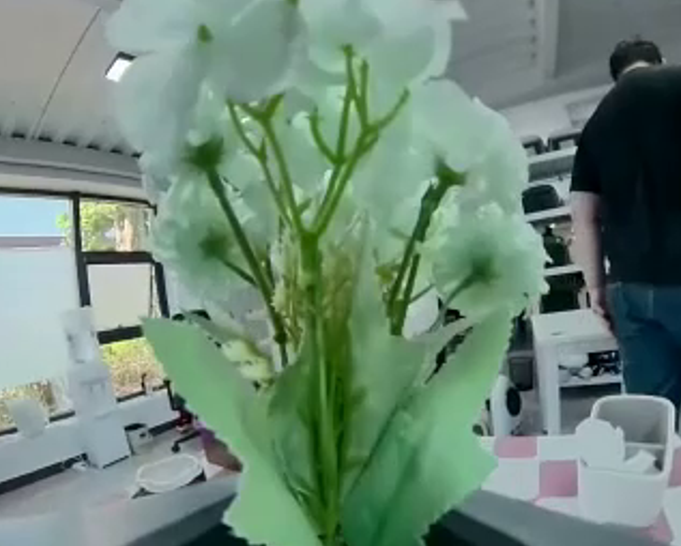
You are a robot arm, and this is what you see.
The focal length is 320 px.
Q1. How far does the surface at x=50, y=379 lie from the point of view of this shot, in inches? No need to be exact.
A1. 88

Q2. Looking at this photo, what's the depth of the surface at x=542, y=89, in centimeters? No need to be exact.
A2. 253

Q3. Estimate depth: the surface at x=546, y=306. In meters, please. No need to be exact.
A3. 2.26

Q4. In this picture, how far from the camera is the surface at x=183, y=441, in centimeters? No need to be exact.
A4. 239

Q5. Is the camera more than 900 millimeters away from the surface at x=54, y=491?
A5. yep

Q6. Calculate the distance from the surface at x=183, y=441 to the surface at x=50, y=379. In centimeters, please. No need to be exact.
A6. 139

